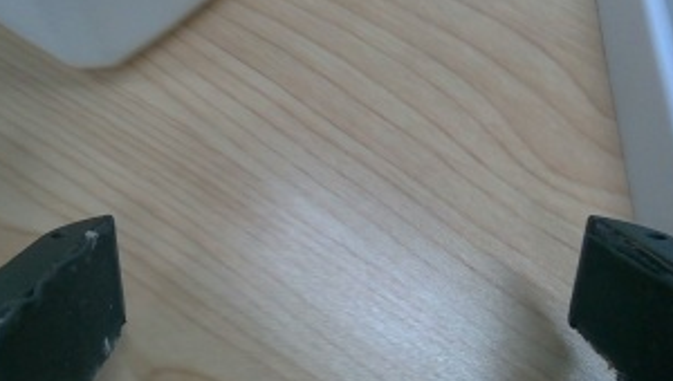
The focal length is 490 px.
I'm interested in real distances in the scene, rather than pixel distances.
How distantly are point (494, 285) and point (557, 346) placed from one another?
1.7cm

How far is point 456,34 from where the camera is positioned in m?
0.15

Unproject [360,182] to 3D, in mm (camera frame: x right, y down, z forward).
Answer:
(6, -2, 121)

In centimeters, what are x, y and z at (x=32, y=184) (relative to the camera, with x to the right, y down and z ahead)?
(-7.4, -0.1, 11.4)

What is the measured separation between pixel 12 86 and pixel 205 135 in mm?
57

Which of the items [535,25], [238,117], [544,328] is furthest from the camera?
[535,25]

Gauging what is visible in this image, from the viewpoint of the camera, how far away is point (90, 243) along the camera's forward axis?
0.07 m

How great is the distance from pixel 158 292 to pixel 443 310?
0.204 ft

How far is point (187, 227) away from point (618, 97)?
11.9 centimetres

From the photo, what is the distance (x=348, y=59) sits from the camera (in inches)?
5.49

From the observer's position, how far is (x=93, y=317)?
0.242ft

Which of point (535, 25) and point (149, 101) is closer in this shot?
point (149, 101)

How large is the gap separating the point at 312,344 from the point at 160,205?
4.9cm

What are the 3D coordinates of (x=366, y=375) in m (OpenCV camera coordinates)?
(0.006, 0.038, 0.099)

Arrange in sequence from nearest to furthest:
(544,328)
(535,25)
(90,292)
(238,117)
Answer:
(90,292) < (544,328) < (238,117) < (535,25)

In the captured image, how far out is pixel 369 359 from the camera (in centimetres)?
10.1

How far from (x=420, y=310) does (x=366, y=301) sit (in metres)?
0.01

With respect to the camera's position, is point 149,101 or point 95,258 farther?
point 149,101

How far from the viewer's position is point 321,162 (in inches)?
4.83

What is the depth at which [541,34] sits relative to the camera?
149mm

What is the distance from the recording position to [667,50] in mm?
129

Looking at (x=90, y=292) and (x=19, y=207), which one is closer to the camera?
(x=90, y=292)

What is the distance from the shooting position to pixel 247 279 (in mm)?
107
